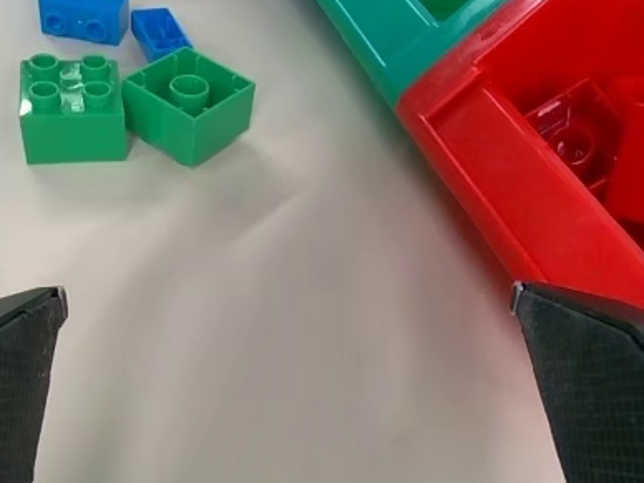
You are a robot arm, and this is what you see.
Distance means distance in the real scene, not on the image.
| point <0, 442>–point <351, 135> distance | 7.6 in. |
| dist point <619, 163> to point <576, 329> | 5.0 in. |
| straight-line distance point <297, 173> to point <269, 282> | 2.0 in. |
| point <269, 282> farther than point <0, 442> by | 4.7 in. |
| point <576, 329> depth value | 3.5 in. |
